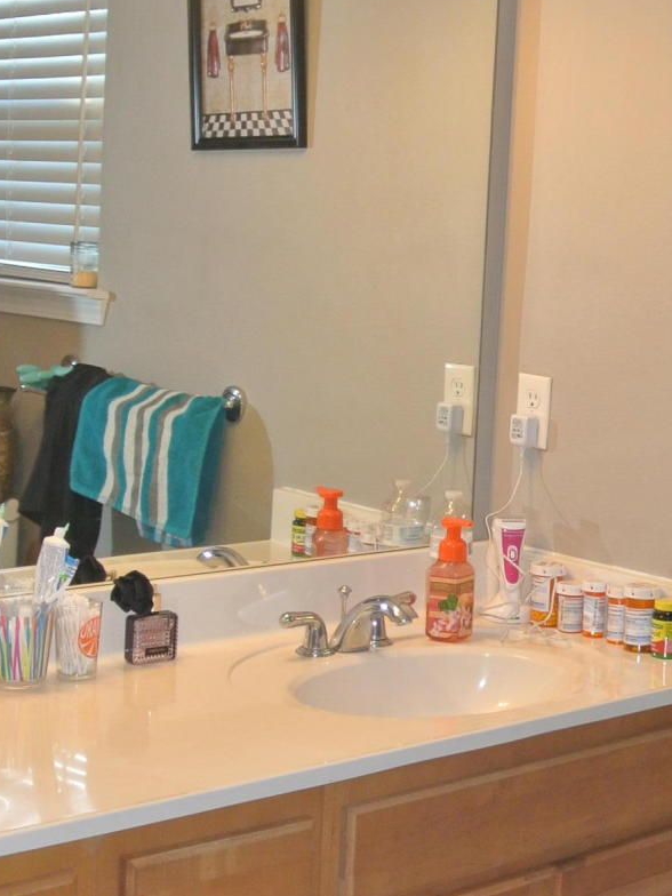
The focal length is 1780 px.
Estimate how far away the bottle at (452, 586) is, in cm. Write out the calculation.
Edges: (452, 515), (448, 643)
Physical span ≈ 19.2 cm
Span in the image = sqrt((452 - 448)^2 + (643 - 515)^2) = 128 px
Depth = focal length * physical span / span in the image = 1780 * 19.2 / 128 = 267.0 cm
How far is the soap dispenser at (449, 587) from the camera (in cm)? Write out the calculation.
Edges: (452, 515), (448, 643)
Physical span ≈ 19.1 cm
Span in the image = sqrt((452 - 448)^2 + (643 - 515)^2) = 128 px
Depth = focal length * physical span / span in the image = 1780 * 19.1 / 128 = 265.6 cm
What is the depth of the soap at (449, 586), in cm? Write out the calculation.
Edges: (452, 515), (448, 643)
Physical span ≈ 19.2 cm
Span in the image = sqrt((452 - 448)^2 + (643 - 515)^2) = 128 px
Depth = focal length * physical span / span in the image = 1780 * 19.2 / 128 = 267.0 cm
